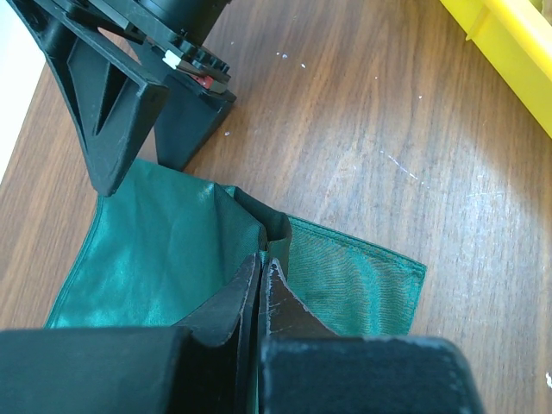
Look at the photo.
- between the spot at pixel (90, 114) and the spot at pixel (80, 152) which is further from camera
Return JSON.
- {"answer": "spot at pixel (80, 152)"}
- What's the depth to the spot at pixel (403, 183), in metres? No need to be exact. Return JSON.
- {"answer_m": 0.25}
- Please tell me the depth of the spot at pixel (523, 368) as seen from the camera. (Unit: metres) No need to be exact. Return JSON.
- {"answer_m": 0.21}
